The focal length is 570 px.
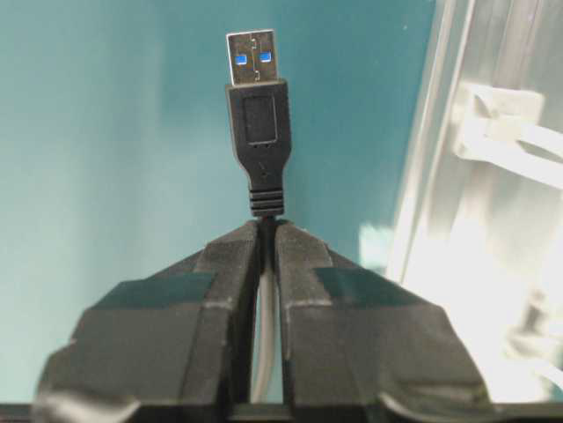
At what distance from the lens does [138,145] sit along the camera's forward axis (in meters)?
0.186

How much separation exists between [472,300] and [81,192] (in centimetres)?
13.6

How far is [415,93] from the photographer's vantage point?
18.0 cm

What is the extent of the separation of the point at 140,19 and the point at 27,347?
0.131 meters

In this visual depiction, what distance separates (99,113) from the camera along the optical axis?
18.0cm

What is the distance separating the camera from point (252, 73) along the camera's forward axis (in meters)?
0.150

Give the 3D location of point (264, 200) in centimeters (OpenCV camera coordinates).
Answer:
(-0.4, -0.5, 15.6)

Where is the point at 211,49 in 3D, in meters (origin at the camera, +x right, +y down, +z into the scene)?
(-0.020, -0.051, 0.173)

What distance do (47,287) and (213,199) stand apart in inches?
2.77

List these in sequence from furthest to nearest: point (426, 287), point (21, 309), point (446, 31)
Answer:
1. point (21, 309)
2. point (426, 287)
3. point (446, 31)

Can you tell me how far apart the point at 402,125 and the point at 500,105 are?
38 mm

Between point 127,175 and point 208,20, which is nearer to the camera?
point 208,20

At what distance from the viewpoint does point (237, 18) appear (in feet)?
0.556

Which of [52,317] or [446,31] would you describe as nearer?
[446,31]

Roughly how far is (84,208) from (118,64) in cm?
5.1

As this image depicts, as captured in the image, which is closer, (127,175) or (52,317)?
(127,175)

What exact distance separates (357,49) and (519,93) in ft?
0.162

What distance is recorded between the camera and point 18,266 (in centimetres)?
20.3

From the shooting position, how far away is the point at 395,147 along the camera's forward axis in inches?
7.43

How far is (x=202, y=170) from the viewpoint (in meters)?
0.191

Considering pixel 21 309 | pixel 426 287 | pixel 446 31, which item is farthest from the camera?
pixel 21 309

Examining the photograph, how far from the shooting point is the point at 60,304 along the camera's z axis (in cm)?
21.1

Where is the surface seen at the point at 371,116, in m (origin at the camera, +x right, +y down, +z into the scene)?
(0.030, -0.033, 0.184)
